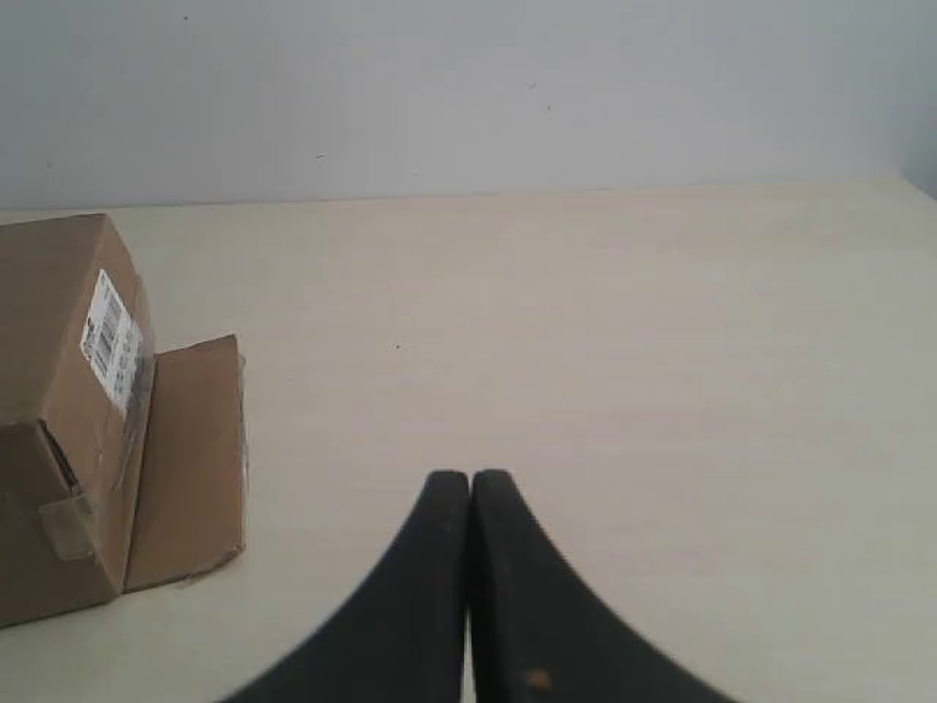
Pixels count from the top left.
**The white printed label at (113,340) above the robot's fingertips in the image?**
yes

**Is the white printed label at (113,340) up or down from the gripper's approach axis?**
down

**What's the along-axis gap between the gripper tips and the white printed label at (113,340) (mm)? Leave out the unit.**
240

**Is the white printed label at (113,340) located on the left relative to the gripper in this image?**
yes

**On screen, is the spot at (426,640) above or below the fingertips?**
below

